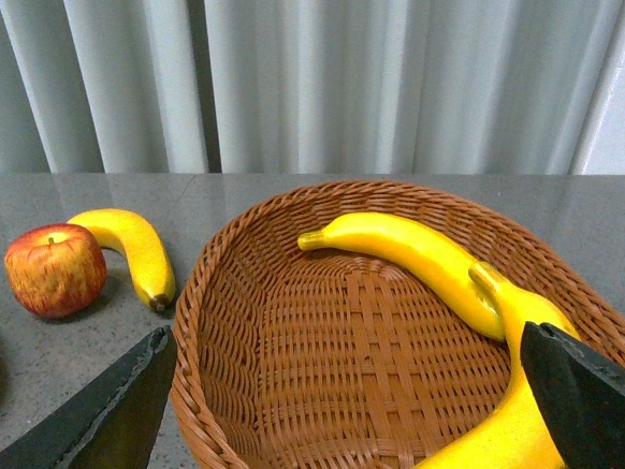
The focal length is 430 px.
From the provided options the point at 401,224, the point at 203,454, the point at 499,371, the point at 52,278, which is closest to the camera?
the point at 203,454

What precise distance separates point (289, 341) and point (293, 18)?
42.9 cm

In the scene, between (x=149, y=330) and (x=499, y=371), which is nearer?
(x=499, y=371)

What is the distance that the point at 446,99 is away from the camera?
610mm

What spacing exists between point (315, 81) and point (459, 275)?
1.180ft

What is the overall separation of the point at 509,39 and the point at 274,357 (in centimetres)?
51.3

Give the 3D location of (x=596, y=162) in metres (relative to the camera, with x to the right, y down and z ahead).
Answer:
(0.406, -0.103, 0.617)

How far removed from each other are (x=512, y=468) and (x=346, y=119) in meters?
0.524

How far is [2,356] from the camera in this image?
0.976 feet

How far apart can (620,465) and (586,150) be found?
651 mm

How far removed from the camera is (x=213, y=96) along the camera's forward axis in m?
0.587

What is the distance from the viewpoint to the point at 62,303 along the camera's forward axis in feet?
1.035

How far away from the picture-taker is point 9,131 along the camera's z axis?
0.604 metres

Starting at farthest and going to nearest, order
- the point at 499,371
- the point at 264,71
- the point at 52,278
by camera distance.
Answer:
1. the point at 264,71
2. the point at 52,278
3. the point at 499,371

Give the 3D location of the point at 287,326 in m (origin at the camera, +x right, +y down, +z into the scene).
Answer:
(-0.019, 0.068, 0.312)

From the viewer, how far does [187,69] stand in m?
0.554

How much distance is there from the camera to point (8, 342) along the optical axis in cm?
31.0

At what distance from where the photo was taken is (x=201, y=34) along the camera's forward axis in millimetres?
544

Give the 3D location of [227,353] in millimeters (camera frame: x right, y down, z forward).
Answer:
(-52, 73, 258)

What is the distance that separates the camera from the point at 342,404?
0.254 m

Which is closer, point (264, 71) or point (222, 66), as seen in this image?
point (222, 66)

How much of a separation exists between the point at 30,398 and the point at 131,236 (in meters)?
0.155

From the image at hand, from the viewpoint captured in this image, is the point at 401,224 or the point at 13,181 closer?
the point at 401,224
